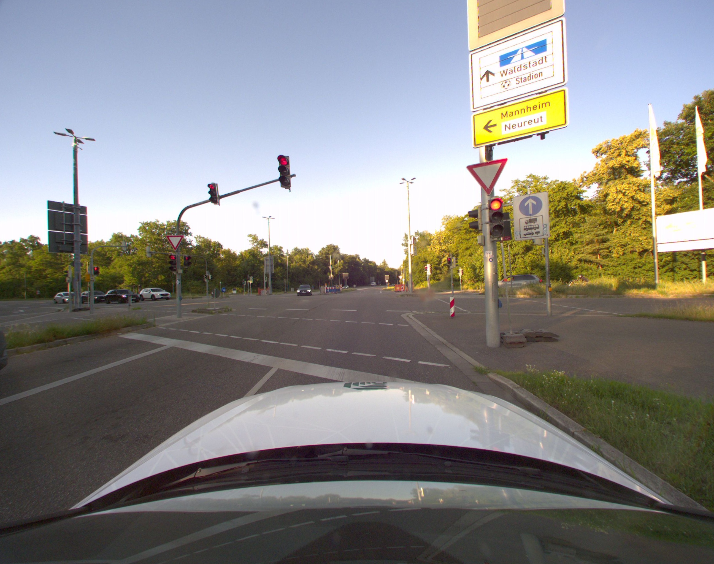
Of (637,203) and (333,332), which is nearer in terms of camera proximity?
(333,332)

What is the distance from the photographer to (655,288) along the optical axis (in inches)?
607

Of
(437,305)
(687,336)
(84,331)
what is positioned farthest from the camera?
(437,305)

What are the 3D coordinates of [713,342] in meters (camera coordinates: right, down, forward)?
(6.91, 1.19, 5.25)

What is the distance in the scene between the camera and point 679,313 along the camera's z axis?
324 inches

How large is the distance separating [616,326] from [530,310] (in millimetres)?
4298

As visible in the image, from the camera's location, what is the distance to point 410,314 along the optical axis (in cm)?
1145

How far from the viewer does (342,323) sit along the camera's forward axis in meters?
9.69

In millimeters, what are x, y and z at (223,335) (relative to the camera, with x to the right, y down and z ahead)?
(-4208, 1633, 8095)

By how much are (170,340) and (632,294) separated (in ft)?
71.4

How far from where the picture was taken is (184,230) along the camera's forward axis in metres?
69.8

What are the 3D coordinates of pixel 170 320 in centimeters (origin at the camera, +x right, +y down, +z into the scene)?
(-861, 178, 1201)

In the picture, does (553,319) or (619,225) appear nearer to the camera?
(553,319)

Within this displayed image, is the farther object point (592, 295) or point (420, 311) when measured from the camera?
point (592, 295)

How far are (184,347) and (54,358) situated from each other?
7.87ft

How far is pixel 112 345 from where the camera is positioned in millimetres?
6991

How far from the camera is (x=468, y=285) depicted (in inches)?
1766

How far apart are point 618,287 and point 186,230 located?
83.3 metres

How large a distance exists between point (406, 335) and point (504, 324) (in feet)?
11.1

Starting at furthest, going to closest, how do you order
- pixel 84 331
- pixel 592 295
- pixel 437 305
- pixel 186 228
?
pixel 186 228
pixel 592 295
pixel 437 305
pixel 84 331

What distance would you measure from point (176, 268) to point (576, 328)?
7636 centimetres

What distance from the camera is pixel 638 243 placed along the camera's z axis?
1249 inches

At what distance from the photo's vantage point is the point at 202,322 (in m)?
11.2
